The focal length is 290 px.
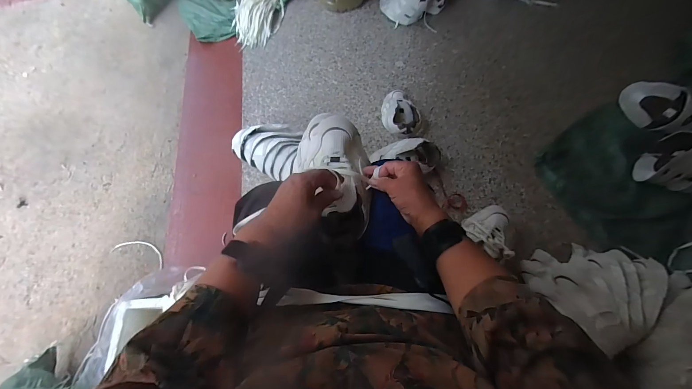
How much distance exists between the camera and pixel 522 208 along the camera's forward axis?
95.8 centimetres

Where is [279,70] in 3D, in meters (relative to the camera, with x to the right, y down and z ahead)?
(-0.266, -0.498, 1.171)

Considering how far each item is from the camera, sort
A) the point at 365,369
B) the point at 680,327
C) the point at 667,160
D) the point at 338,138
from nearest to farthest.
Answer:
the point at 365,369
the point at 338,138
the point at 680,327
the point at 667,160

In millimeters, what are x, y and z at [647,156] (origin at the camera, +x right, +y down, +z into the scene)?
(1074, -136, 1039)

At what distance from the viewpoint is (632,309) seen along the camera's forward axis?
590mm

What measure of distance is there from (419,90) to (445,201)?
0.489 meters

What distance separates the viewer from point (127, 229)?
94.0cm

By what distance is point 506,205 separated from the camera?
3.134 feet

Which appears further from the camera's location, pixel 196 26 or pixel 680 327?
pixel 196 26

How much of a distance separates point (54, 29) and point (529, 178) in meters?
2.176

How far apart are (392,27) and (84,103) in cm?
131.7

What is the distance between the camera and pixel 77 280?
89.3 cm

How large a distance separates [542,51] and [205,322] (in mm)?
1685

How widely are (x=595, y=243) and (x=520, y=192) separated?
0.267m

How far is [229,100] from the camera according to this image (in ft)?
3.611

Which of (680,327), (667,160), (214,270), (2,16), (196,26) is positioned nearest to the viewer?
(214,270)

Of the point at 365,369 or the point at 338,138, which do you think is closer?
the point at 365,369

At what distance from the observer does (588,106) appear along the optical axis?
3.764ft

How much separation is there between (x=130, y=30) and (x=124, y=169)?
75.8 cm

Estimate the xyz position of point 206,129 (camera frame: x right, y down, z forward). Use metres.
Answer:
(-0.497, -0.232, 1.042)

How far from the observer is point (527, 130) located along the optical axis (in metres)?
1.101

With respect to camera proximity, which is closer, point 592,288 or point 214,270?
point 214,270

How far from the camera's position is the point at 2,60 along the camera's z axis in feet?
4.344
